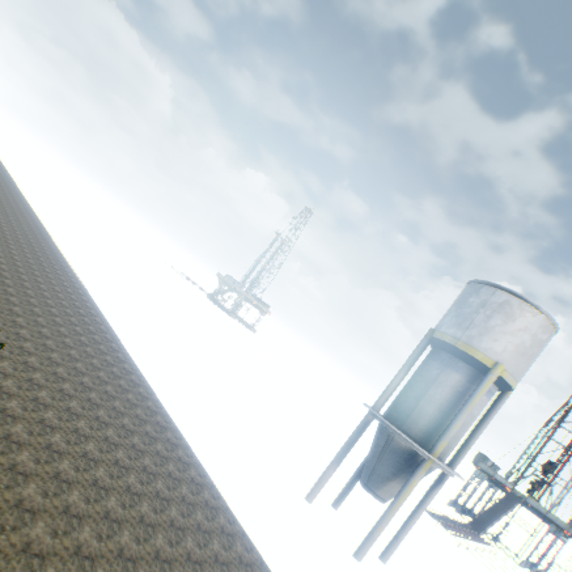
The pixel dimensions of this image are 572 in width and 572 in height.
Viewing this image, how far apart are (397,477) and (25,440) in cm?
1482

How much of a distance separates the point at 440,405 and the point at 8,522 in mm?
15992

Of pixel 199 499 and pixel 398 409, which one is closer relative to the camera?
pixel 199 499

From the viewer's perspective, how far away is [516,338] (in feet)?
58.6

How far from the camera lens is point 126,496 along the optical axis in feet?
32.4

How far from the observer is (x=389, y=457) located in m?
18.3

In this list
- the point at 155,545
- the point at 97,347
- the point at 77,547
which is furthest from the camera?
the point at 97,347

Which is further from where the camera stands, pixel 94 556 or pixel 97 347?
pixel 97 347

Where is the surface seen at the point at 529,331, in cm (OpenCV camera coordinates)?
(997, 197, 1795)

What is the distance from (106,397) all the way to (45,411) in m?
3.45

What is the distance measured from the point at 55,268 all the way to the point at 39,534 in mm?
21985

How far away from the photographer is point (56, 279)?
23.7 metres

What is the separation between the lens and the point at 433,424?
17.9 m

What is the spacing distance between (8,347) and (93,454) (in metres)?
4.87

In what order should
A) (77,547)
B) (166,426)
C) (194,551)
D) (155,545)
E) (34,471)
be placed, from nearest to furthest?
(77,547)
(34,471)
(155,545)
(194,551)
(166,426)

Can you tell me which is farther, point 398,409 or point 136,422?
point 398,409

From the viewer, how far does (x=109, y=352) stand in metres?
18.5

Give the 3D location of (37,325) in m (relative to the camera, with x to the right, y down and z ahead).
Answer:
(-9.73, 1.58, 15.66)

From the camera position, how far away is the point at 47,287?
21088mm

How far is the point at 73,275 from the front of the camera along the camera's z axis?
90.7 ft

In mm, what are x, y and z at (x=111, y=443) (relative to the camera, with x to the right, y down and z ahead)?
(-5083, 4605, 11671)

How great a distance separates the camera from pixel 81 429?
11188 millimetres

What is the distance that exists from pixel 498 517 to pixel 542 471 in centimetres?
1216
